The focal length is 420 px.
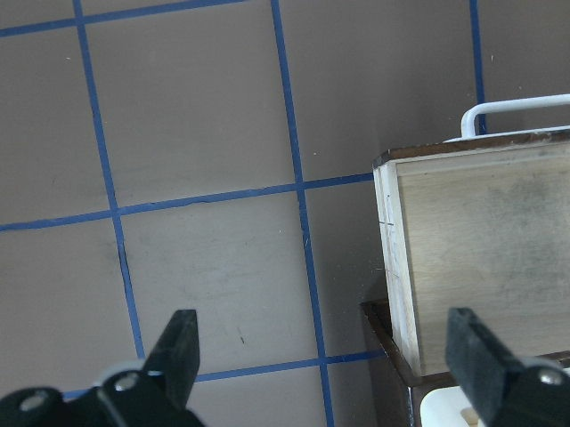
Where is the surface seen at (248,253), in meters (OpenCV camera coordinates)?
(-0.057, 0.053, 0.540)

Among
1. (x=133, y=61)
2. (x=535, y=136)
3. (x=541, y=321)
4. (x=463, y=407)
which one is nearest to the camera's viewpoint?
(x=463, y=407)

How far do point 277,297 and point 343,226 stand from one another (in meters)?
0.127

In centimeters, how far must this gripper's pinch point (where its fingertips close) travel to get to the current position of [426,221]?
29.1

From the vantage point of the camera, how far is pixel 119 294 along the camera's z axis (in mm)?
544

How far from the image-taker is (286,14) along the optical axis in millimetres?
510

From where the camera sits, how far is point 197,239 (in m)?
0.538

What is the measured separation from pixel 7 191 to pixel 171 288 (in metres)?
0.241

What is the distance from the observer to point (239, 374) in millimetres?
558

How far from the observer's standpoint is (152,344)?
55.2cm

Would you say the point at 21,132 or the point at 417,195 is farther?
the point at 21,132

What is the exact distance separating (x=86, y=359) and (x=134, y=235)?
0.182 m

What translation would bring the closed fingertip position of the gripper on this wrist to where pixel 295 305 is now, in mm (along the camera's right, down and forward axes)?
(-7, 84, 390)

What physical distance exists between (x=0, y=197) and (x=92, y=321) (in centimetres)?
19.6

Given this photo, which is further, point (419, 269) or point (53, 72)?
point (53, 72)

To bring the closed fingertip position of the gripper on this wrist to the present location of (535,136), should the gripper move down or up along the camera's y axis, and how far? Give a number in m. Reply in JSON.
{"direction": "up", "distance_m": 0.104}

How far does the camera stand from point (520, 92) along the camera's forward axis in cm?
52.3

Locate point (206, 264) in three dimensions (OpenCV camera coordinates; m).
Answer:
(-0.111, 0.068, 0.541)

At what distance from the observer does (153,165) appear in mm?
527

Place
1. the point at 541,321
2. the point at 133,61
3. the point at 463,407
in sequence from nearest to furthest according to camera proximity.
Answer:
the point at 463,407 → the point at 541,321 → the point at 133,61

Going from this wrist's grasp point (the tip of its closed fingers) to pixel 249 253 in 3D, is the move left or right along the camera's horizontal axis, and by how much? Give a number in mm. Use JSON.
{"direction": "left", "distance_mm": 66}

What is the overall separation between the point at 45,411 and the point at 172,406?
31 mm

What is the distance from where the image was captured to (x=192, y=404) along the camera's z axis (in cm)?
56.2

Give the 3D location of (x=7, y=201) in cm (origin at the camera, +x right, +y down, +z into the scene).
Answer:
(-36.3, -1.4, 52.9)

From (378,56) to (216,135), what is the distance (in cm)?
22.4

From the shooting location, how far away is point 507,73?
20.50 inches

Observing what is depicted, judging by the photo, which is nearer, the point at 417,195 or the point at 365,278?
the point at 417,195
